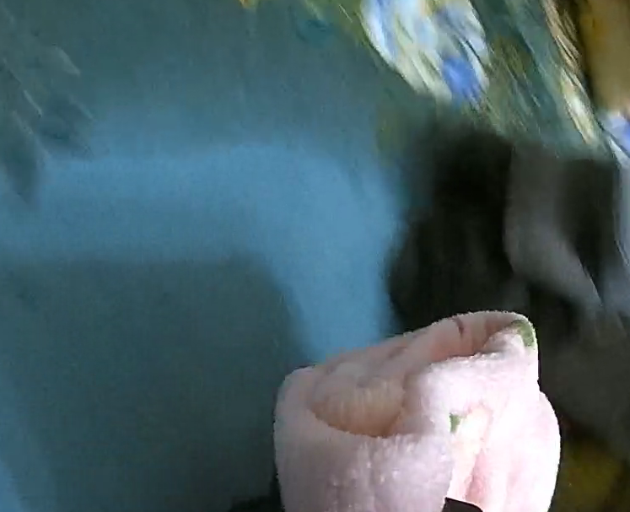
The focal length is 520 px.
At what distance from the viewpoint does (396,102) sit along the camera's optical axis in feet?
1.203

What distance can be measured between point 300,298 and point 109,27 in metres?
0.174

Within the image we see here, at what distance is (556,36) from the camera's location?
0.657 meters

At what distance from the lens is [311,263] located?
0.944ft

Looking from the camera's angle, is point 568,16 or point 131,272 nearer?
point 131,272

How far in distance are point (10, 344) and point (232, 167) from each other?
0.455 feet

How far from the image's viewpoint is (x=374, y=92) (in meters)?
0.350

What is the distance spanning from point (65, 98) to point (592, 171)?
0.977ft

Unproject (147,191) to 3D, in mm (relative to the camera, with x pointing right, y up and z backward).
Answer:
(-76, 30, -226)

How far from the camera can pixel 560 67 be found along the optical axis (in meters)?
0.647

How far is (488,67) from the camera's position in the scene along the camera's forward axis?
1.596 feet

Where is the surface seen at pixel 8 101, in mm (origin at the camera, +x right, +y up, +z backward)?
(-129, 68, -185)

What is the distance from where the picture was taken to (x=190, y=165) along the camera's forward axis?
0.799 ft

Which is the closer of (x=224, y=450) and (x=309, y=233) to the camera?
(x=224, y=450)

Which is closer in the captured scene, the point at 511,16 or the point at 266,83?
the point at 266,83

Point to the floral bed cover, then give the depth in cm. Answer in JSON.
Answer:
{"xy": [18, 200], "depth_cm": 18.4}

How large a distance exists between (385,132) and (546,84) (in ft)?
1.219

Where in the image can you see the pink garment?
[408,460]

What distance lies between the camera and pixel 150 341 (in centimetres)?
21.6
